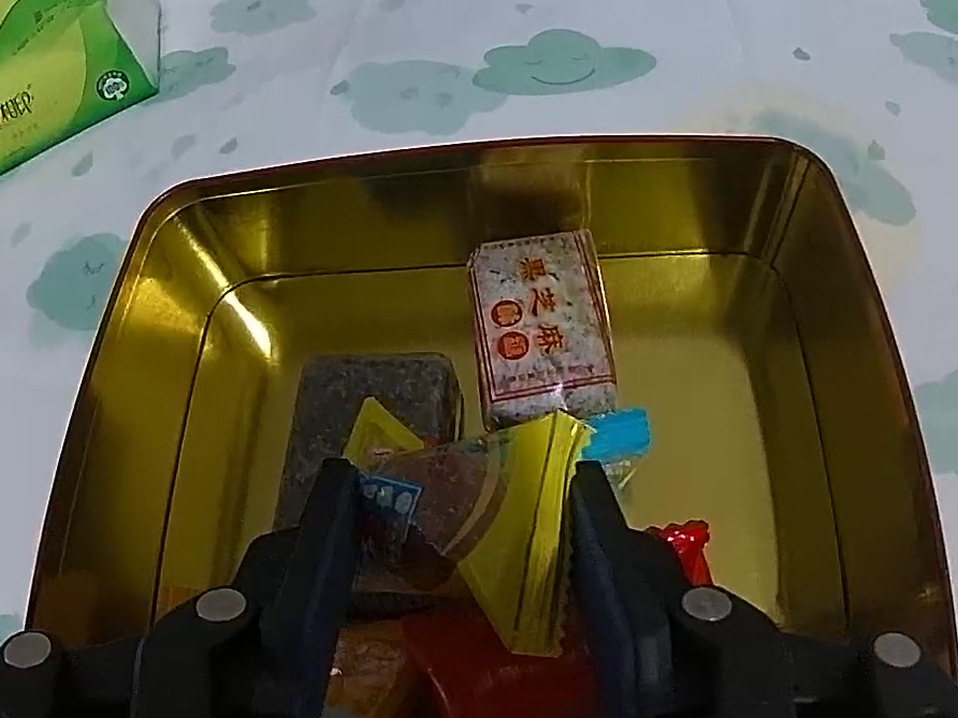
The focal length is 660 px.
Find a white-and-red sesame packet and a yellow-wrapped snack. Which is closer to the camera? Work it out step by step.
White-and-red sesame packet: pixel (545, 325), depth ≈ 15.3 cm
Yellow-wrapped snack: pixel (491, 506), depth ≈ 10.6 cm
Depths: 10.6 < 15.3
Closer: yellow-wrapped snack
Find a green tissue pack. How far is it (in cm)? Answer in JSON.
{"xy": [37, 87], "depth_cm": 24.2}
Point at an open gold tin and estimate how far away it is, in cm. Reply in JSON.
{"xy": [857, 267], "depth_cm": 12.2}
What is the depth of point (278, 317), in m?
0.194
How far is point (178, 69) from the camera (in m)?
0.286
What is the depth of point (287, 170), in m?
0.163
